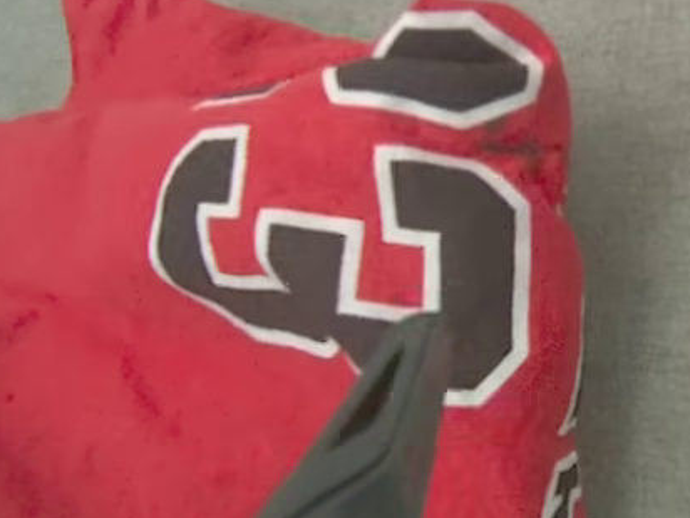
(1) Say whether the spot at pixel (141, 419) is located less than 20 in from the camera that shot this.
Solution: yes
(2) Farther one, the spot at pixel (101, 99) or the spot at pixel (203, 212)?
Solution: the spot at pixel (101, 99)
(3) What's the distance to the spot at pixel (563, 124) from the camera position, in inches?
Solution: around 5.7 in
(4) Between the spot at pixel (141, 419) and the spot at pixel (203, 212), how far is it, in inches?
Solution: around 2.5 in
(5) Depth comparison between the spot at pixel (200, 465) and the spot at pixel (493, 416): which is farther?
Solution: the spot at pixel (200, 465)
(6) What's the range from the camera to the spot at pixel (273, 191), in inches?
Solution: around 6.1 in
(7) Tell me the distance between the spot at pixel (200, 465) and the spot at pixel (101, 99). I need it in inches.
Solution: around 4.6 in
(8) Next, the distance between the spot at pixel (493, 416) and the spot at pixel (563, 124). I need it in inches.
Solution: around 2.1 in
